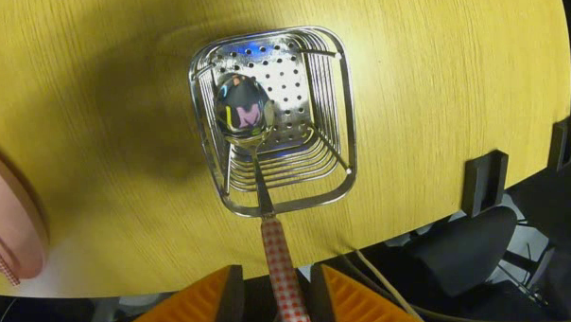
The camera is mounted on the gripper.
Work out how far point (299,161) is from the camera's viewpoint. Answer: Approximately 10 in.
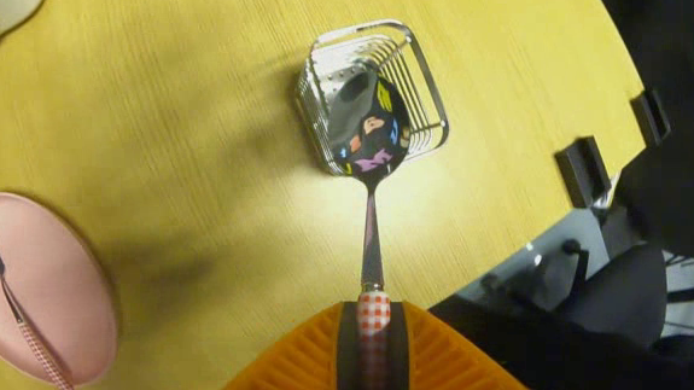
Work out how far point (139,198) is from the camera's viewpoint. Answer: Approximately 12 in.
